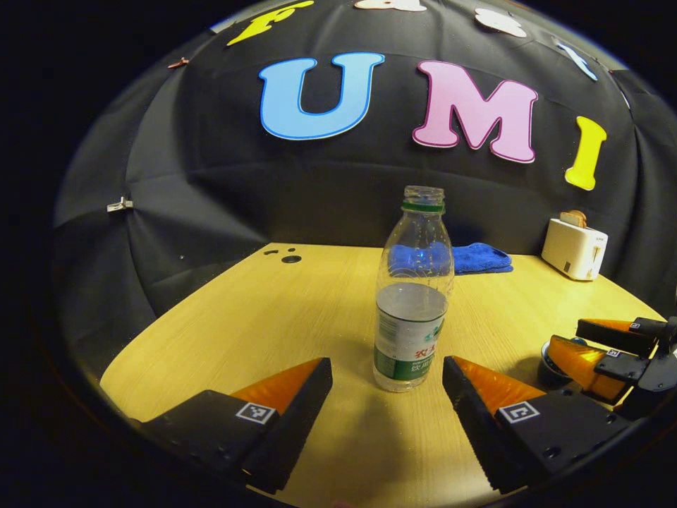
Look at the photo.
Relative to the camera, the surface at (x=539, y=384) sits at a depth of 0.14 meters.
The camera is separated from the surface at (x=246, y=110) by 0.46 meters.
Along the camera's viewing axis, the surface at (x=345, y=173) is 0.53 meters out.
The camera sees the surface at (x=556, y=152) at a depth of 0.35 meters.
